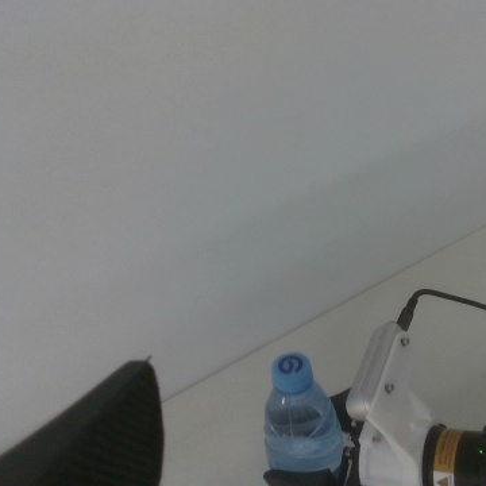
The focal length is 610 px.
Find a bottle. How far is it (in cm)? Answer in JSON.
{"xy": [304, 439], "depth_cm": 47.5}
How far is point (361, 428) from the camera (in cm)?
43.3
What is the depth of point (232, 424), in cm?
64.4
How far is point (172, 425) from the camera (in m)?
0.652
